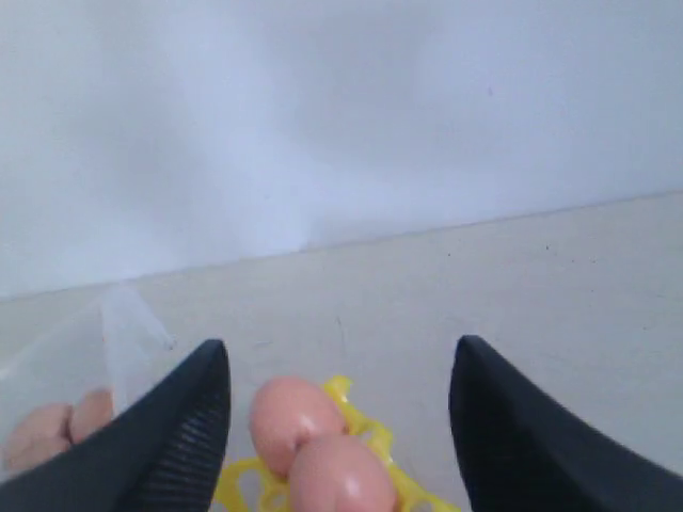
Relative to where the gripper currently aims, the brown egg at (292,411) lies 2 cm to the left and 9 cm down.
The axial distance from the jaws to the brown egg at (292,411) is 10 cm.
